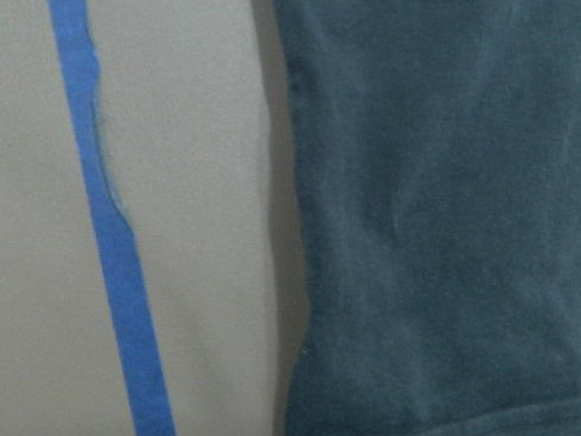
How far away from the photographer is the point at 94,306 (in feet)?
0.496

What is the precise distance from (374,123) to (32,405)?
122mm

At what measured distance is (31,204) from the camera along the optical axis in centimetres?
14.9

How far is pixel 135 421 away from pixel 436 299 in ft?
0.303

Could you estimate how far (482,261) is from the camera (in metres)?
0.173

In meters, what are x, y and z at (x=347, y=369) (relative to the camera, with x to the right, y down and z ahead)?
(0.016, 0.043, 0.160)

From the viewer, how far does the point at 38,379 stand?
0.147 metres

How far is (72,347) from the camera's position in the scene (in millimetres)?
149

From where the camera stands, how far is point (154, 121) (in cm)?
15.7

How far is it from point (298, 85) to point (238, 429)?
0.100 metres

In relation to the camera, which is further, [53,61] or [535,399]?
[535,399]

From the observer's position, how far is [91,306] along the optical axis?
0.496ft

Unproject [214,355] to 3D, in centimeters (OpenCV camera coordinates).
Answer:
(-2.1, 3.8, 15.8)

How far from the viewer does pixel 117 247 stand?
153 millimetres

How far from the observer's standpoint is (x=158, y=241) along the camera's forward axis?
15.6 centimetres

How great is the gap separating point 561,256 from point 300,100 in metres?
0.099

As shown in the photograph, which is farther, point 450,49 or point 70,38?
point 450,49

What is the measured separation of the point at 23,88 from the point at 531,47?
0.159 meters

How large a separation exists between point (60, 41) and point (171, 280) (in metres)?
0.073

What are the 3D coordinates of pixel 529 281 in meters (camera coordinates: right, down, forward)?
(0.076, 0.020, 0.176)
